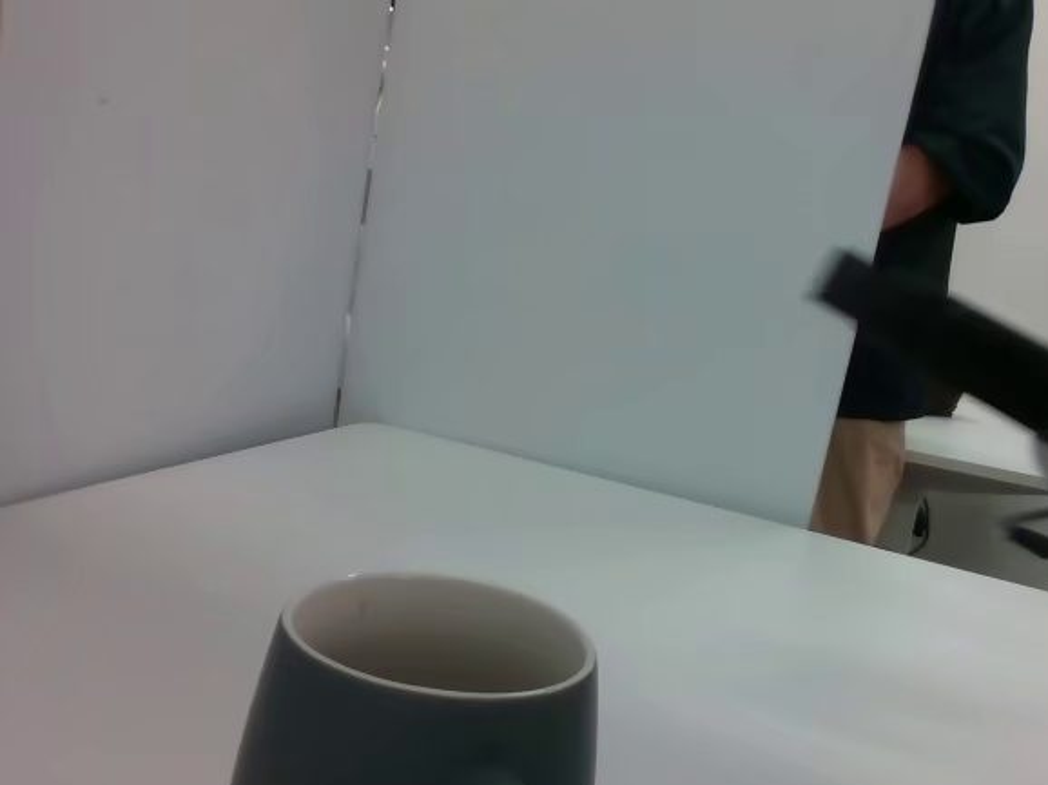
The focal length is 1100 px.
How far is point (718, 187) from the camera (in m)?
0.793
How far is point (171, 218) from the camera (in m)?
0.642
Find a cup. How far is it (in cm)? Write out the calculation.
Position in the image: (421, 735)
Edge pixels: (247, 722), (595, 722)
Size in pixels = 595 - 247 = 348 px
Actual size: about 8.1 cm
Distance = focal length * actual size / size in pixels = 1100 * 8.1 / 348 = 25.6 cm
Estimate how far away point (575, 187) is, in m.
0.821
